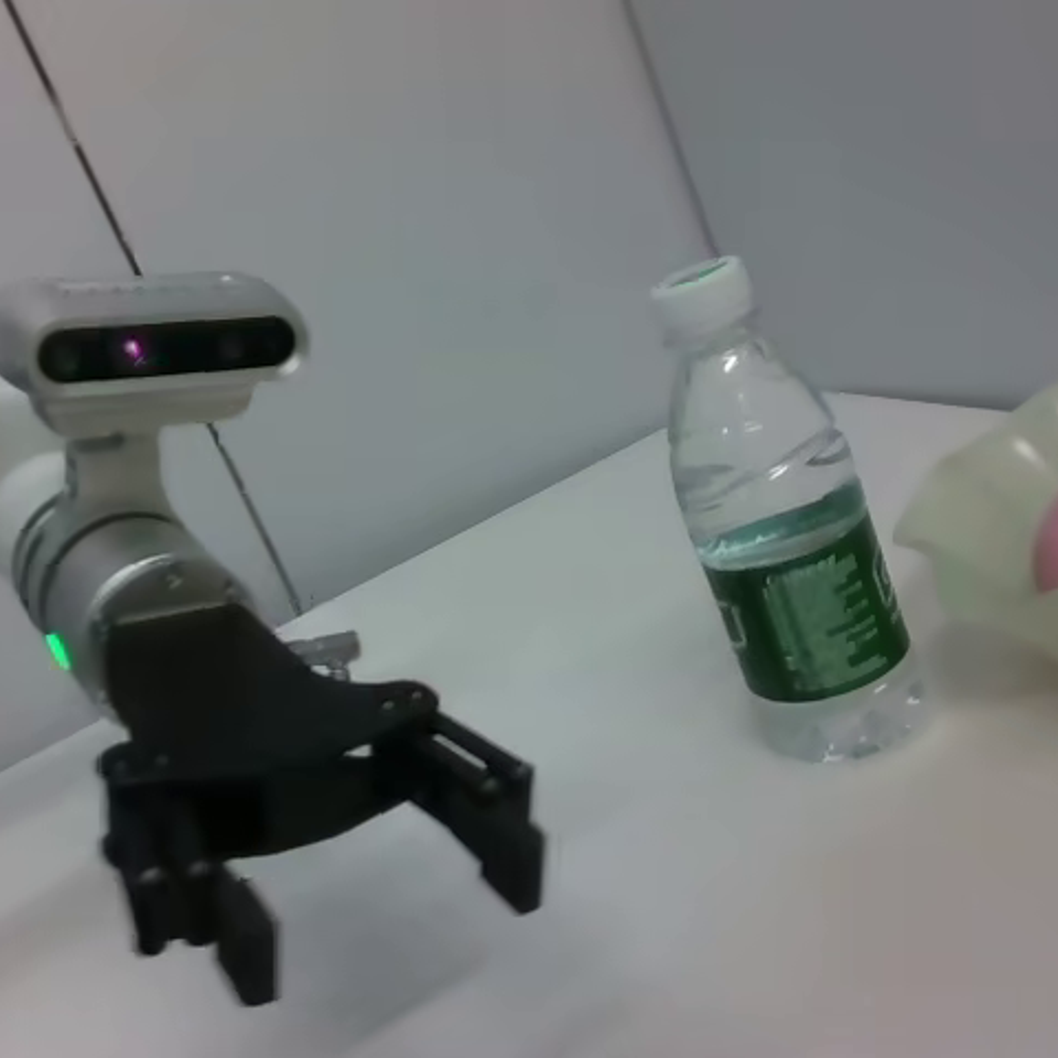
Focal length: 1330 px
Question: Give an estimate of the overall length of the bottle @ column 787, row 552. I need it in centimeters.
Answer: Approximately 17.9 cm

Question: I'm about to grab the bottle @ column 787, row 552. How wide is it? I need it in centimeters.
Answer: Approximately 5.9 cm

Question: Between the bottle @ column 787, row 552 and the plate @ column 1012, row 519, which is at greater depth?
Answer: The plate

